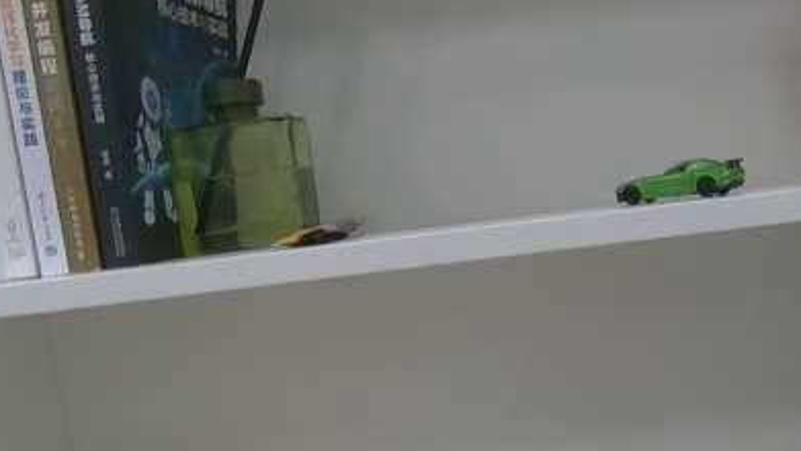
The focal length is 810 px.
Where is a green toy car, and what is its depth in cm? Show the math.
Position in the image: (697, 177)
Opposite edges: (622, 185), (744, 173)
Size in the image = sqrt((744 - 622)^2 + (185 - 173)^2) = 123 px
Physical size ≈ 7.7 cm
Depth = focal length * physical size / size in the image = 810 * 7.7 / 123 = 50.7 cm
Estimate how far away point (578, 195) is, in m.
0.685
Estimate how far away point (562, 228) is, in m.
0.450
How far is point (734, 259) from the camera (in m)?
0.694
